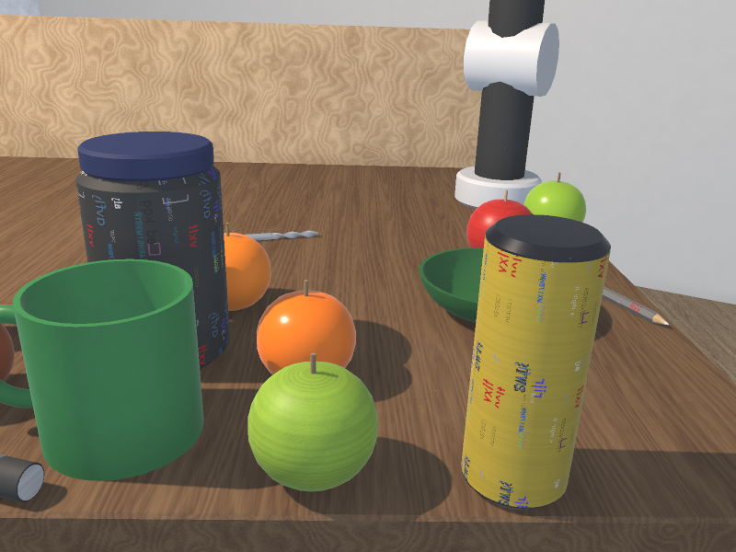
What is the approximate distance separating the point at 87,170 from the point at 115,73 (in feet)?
2.11

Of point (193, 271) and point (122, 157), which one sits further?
point (193, 271)

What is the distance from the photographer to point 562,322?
0.879 feet

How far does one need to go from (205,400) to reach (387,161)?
2.164 ft

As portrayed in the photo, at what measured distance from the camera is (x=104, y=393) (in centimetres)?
30.2

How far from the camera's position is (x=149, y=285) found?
36.8 cm

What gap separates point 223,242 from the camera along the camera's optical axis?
1.359ft

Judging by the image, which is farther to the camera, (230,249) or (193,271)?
(230,249)

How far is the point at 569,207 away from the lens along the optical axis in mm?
654

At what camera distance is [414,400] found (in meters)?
0.40

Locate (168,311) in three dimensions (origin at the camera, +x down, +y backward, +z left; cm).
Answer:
(1.7, -30.9, 9.5)

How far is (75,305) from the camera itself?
35.9 centimetres

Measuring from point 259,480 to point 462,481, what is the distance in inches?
4.02

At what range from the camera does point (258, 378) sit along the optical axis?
413mm

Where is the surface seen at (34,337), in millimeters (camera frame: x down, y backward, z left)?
(28, -295, 153)

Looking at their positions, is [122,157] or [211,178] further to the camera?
[211,178]

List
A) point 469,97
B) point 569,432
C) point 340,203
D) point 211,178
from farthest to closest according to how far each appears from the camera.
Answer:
1. point 469,97
2. point 340,203
3. point 211,178
4. point 569,432

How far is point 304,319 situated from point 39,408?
0.14 metres

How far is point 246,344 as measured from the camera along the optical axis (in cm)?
45.4

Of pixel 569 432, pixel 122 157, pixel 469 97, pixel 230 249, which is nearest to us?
pixel 569 432

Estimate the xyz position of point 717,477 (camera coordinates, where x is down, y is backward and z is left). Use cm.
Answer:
(10.5, -33.7, -18.2)

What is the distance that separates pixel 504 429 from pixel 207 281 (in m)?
0.20

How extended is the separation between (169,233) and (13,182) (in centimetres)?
58.5
